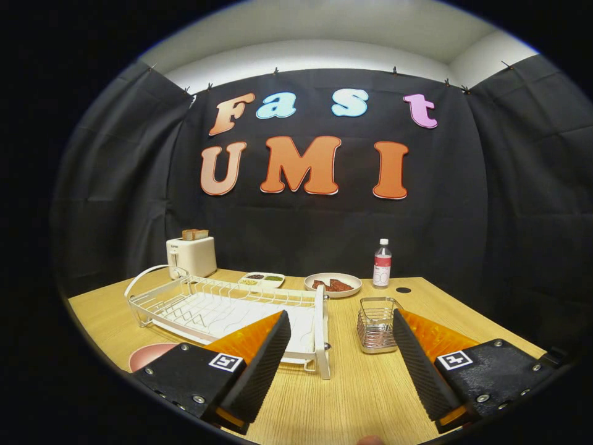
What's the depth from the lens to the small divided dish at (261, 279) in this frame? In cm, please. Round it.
That's 70 centimeters.
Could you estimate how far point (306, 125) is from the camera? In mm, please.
I'd estimate 874 millimeters.
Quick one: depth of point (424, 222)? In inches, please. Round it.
Around 30 inches.
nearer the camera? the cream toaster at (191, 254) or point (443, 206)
I'd say the cream toaster at (191, 254).
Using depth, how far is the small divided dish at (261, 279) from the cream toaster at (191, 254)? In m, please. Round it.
Looks like 0.27 meters.
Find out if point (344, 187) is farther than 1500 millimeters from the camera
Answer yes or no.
no
